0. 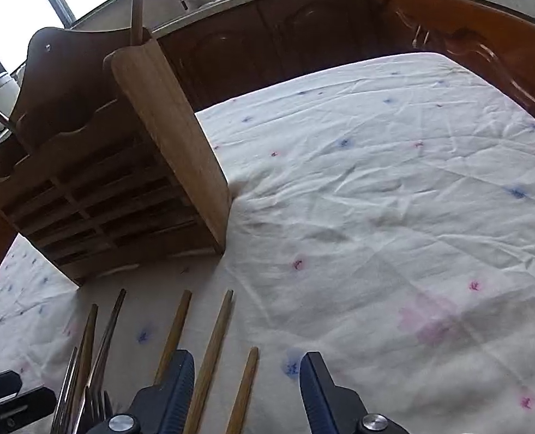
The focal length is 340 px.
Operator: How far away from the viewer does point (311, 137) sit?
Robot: about 0.280 meters
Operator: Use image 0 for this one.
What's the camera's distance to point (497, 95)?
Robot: about 0.254 meters
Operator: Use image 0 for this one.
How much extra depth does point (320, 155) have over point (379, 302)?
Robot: about 0.103 meters
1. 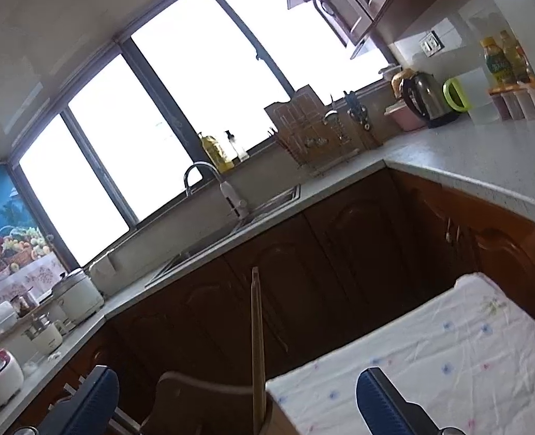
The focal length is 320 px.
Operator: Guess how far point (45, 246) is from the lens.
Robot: about 1.977 meters
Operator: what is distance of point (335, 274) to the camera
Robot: about 1.207 meters
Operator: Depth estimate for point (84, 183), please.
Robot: about 2.012 meters
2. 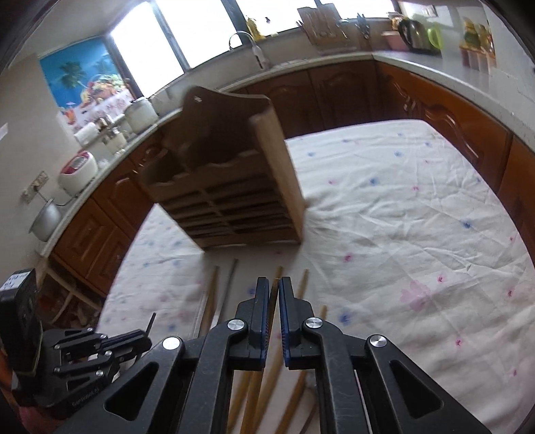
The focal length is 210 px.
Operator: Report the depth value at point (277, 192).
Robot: about 0.181 meters
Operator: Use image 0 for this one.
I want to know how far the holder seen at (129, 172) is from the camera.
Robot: about 0.173 meters
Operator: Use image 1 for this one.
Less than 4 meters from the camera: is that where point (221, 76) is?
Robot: yes
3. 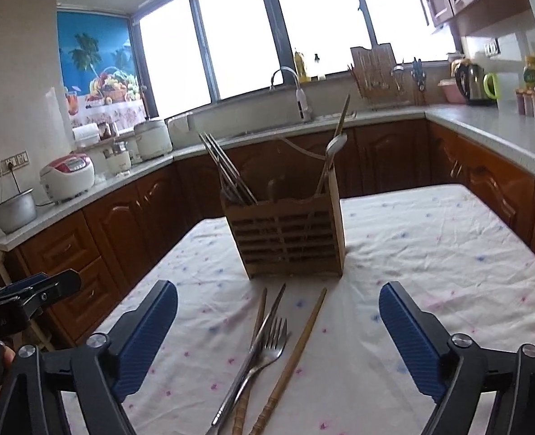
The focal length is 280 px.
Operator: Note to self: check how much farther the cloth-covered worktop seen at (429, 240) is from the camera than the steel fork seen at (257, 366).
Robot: about 0.115 meters
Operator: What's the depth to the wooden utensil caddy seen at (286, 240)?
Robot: about 0.365 meters
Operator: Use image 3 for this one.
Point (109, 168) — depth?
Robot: about 1.559 meters
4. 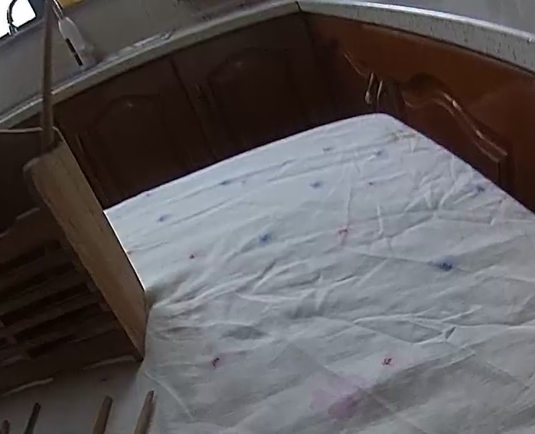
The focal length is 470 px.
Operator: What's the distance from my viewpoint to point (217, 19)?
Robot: about 1.390 meters
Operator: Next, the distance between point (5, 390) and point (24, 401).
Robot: about 0.022 meters
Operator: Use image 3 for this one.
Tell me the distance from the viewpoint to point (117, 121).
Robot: about 1.943 meters
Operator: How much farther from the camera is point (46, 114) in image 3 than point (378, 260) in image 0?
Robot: 1.065 meters
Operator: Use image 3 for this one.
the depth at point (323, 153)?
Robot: about 1.318 meters
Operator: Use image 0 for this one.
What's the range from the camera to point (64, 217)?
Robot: about 0.196 meters
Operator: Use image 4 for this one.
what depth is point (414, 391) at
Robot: about 0.202 meters
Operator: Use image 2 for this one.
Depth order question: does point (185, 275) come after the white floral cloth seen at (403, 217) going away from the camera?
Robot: yes
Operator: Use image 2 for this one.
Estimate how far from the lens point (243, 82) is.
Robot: about 0.981 meters
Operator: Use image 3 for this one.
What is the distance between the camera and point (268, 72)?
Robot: about 1.922 meters
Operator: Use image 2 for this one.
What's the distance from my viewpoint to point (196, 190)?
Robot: about 0.195 meters
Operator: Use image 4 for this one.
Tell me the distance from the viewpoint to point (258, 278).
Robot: about 0.313 meters
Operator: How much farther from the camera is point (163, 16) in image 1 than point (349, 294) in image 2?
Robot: 1.551 meters
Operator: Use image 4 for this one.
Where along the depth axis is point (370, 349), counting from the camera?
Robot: about 0.233 meters
